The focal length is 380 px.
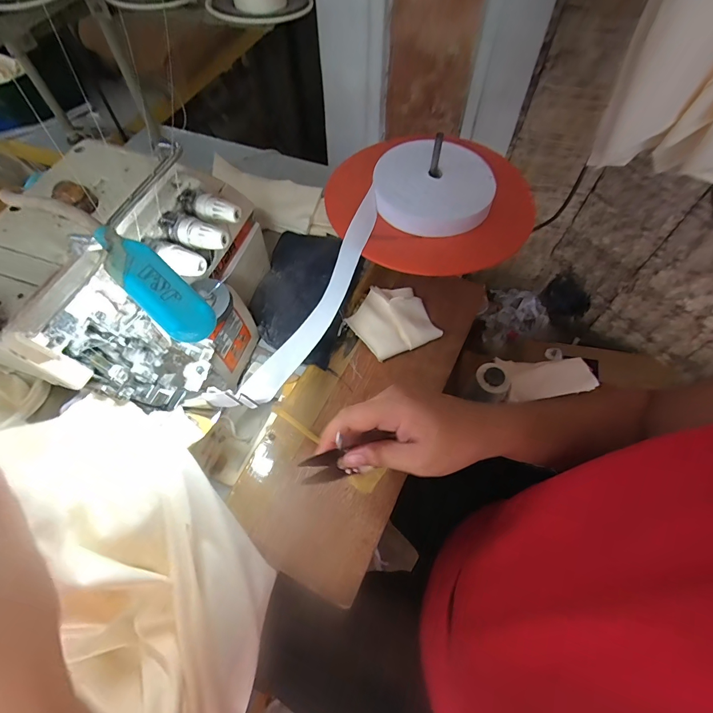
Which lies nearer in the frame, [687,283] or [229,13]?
[229,13]

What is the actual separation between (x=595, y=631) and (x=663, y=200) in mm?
866

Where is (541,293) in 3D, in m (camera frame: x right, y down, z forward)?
(0.547, -0.185, 1.116)

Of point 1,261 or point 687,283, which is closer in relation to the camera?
point 1,261

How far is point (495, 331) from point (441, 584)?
33.66 inches

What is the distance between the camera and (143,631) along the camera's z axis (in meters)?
0.286

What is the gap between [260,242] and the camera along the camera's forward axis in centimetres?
44.4

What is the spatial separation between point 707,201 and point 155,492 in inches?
39.03

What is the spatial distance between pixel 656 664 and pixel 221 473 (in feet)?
1.137

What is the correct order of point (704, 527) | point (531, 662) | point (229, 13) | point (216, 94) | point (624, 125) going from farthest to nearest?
point (216, 94) > point (229, 13) > point (624, 125) > point (531, 662) > point (704, 527)

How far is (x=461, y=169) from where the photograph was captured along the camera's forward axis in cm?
42.5

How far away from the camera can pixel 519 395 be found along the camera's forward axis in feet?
2.299

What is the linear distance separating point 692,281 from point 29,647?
3.538ft

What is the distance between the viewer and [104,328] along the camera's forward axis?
0.276 meters

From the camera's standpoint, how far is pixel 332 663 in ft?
1.524

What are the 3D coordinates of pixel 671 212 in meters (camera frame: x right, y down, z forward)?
(0.633, -0.288, 0.756)

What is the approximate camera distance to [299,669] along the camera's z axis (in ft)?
1.508

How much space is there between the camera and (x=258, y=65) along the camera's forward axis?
128.8cm

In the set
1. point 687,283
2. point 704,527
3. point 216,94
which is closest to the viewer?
point 704,527

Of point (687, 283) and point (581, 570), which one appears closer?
point (581, 570)

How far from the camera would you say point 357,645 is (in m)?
0.474

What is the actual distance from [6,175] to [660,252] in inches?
66.51

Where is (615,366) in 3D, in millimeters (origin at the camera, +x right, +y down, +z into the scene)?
(632, 24, 922)
